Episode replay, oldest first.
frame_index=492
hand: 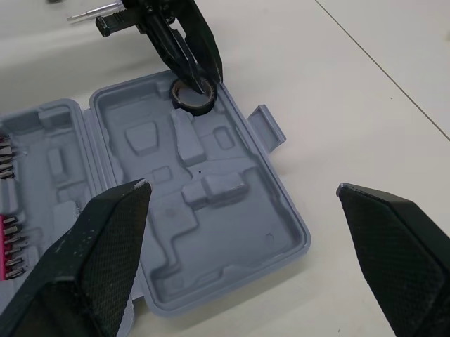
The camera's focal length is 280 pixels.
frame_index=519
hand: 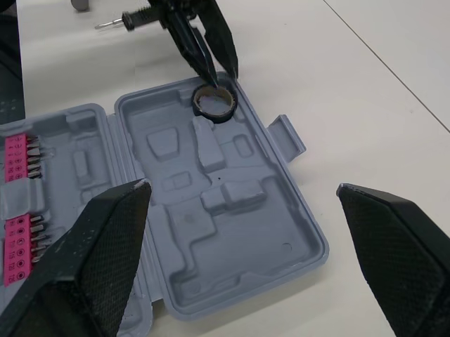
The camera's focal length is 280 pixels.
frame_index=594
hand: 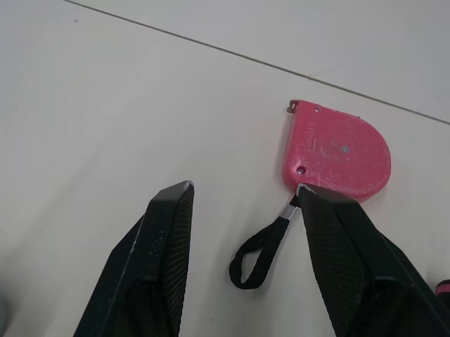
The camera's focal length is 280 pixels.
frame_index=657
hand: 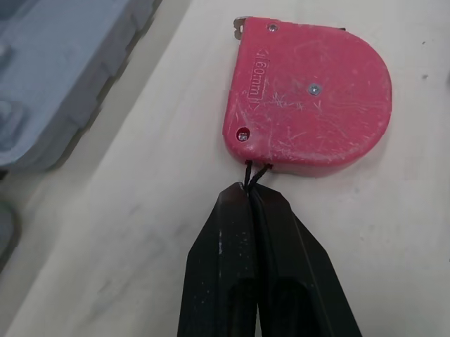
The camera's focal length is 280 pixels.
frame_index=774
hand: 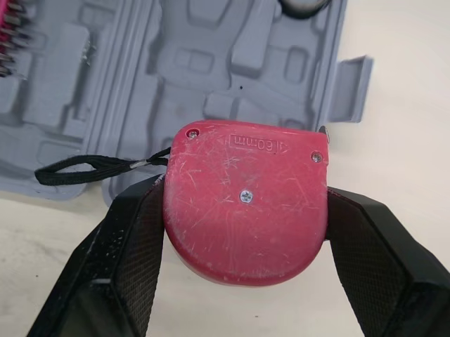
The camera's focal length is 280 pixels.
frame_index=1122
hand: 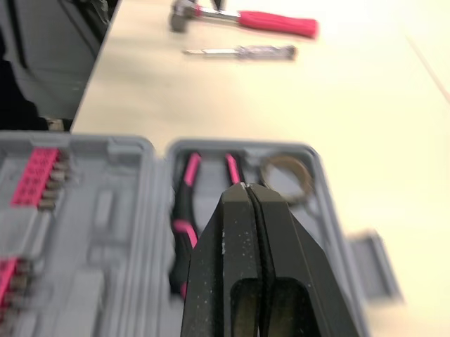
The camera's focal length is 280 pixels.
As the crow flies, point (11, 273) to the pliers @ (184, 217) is 9.8 centimetres.
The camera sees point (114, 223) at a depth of 18.0 centimetres.
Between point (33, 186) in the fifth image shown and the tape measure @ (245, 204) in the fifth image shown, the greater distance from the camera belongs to point (33, 186) in the fifth image shown.
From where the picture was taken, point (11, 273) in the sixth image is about 14.9 centimetres away.
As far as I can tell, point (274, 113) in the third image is 19.1 centimetres from the camera.
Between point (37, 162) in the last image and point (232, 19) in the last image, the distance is 27.8 centimetres.
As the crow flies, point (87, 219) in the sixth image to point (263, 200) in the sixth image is 14.8 centimetres.
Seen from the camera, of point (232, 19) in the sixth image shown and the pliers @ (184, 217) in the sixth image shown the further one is point (232, 19) in the sixth image shown.
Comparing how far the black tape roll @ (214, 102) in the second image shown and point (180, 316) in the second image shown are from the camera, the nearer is point (180, 316) in the second image shown.
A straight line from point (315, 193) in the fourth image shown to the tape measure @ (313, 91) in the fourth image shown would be 3.8 centimetres long.
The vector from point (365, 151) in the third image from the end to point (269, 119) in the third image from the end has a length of 3.5 centimetres.
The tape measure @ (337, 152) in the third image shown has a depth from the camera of 16.2 centimetres.
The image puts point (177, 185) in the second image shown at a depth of 22.9 centimetres.
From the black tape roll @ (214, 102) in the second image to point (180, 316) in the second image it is 18.2 centimetres.
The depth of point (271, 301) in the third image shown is 12.9 centimetres.
